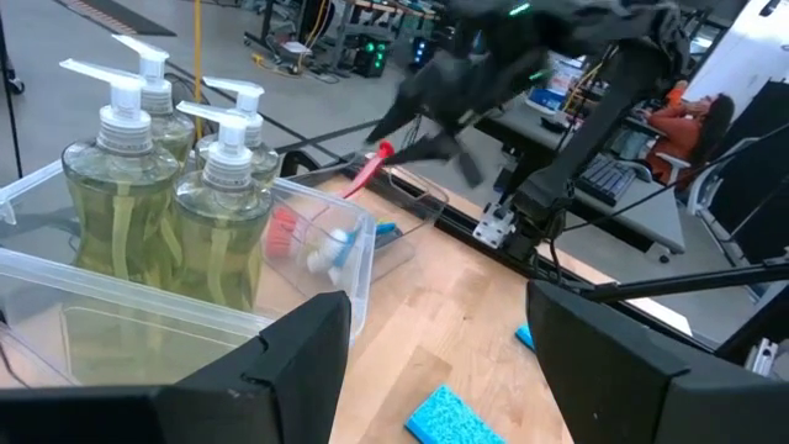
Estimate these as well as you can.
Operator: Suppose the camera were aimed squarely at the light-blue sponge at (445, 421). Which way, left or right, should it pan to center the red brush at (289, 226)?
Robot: left
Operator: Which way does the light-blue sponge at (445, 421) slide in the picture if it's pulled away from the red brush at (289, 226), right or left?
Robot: right
